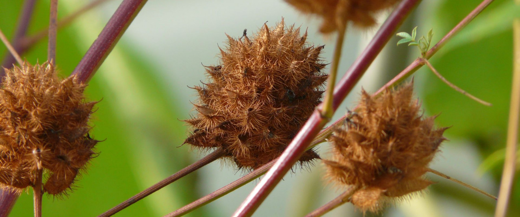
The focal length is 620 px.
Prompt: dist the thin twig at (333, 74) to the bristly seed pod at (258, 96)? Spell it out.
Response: three centimetres

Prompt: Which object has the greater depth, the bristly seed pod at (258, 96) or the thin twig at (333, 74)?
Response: the bristly seed pod

